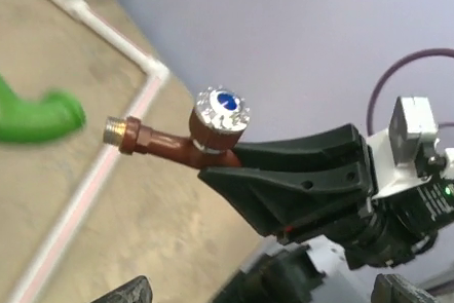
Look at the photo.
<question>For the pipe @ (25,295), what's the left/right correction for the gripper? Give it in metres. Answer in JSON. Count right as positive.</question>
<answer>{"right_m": -0.286}</answer>
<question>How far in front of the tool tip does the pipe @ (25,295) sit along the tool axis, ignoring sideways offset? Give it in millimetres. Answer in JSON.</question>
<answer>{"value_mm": 174}</answer>
